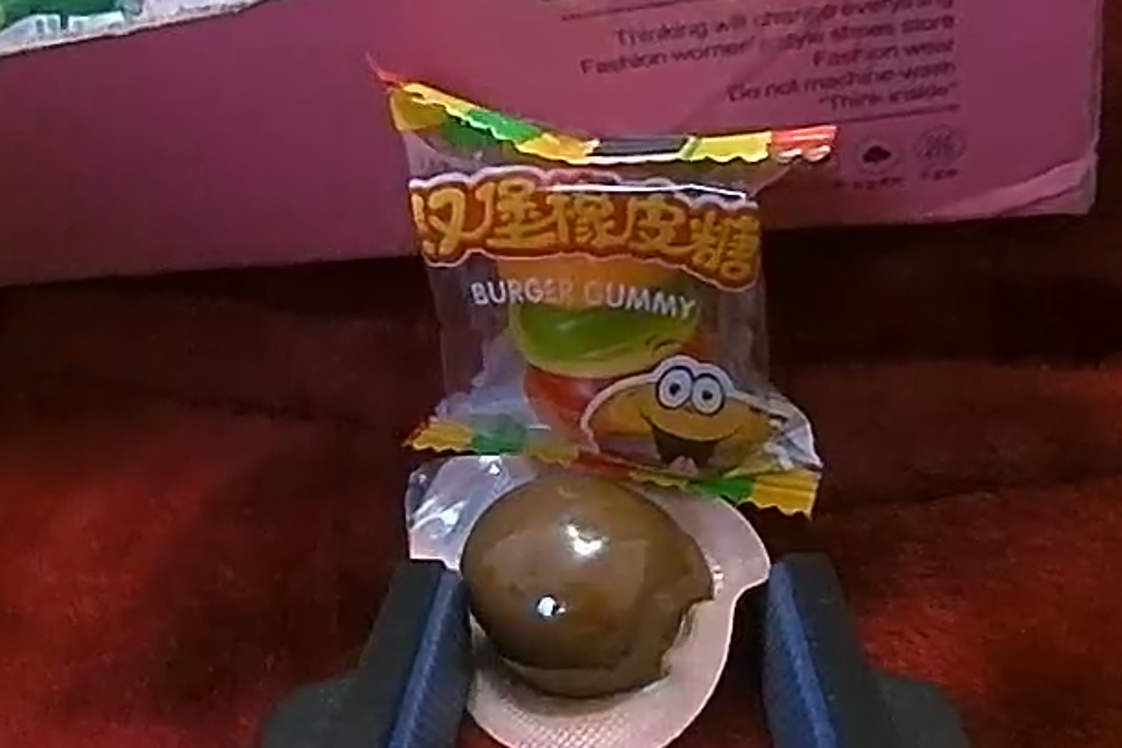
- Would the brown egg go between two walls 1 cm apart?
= No
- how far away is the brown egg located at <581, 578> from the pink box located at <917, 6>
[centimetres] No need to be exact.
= 7
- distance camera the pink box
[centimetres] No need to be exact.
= 12
